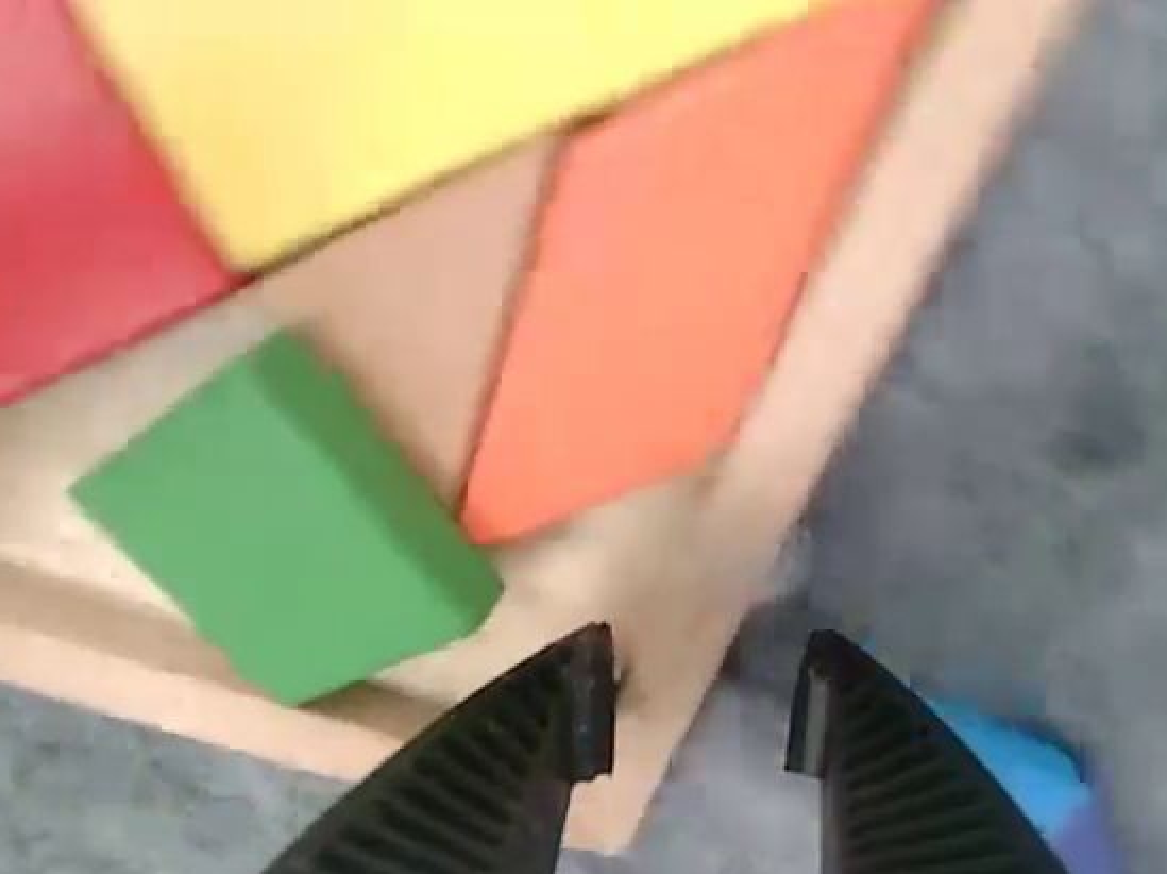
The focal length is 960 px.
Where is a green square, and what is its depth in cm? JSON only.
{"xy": [268, 511], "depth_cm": 10.7}
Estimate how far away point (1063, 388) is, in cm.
10.9
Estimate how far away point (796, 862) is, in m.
0.143
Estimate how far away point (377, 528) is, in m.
0.107
